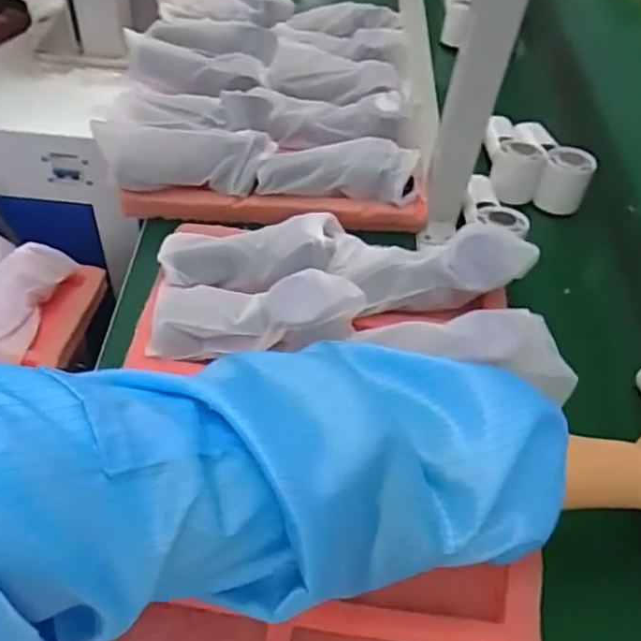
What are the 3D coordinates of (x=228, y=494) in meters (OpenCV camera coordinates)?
(-0.040, 0.076, 0.259)

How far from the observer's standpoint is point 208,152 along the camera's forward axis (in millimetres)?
645

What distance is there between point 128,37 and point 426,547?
2.273 ft

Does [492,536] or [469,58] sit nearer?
[492,536]

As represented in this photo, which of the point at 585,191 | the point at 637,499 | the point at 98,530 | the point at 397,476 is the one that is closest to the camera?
the point at 98,530

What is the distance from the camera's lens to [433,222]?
0.718 m

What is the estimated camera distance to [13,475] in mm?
196

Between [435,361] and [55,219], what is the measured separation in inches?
25.72

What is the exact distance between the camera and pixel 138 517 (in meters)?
0.225

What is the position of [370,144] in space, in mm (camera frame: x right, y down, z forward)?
(49, -181, 683)

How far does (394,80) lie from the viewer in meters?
0.786

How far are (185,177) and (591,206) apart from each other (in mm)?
453

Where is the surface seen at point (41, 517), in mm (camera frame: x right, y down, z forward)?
(-95, 68, 200)

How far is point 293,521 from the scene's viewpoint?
265 millimetres

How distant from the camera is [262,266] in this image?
1.898ft

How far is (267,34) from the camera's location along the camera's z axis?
31.75 inches

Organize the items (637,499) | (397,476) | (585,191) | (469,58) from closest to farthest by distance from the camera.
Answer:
(397,476)
(637,499)
(469,58)
(585,191)

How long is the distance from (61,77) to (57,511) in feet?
2.498

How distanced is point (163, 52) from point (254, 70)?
0.111 meters

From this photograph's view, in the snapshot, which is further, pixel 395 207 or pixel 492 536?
pixel 395 207

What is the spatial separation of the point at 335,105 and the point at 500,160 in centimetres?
20.0

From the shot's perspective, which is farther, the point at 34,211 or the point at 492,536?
the point at 34,211

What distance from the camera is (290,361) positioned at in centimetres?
33.5
